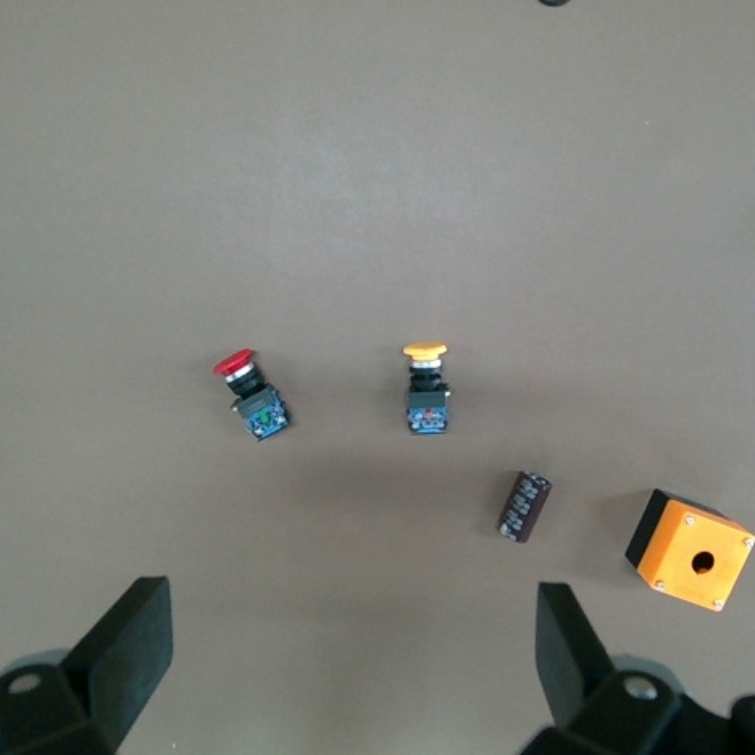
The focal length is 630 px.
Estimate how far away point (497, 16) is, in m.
0.538
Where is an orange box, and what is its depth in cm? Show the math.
Pixel: (691, 552)
Endpoints: (668, 594), (706, 510)
Apparent size = √((706 - 668)² + (594 - 510)²) = 92 px
True size ≈ 8.3 cm
Depth = focal length × true size / apparent size = 630 × 8.3 / 92 = 56.8 cm
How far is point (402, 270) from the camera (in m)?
0.569
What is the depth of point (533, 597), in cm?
62.2
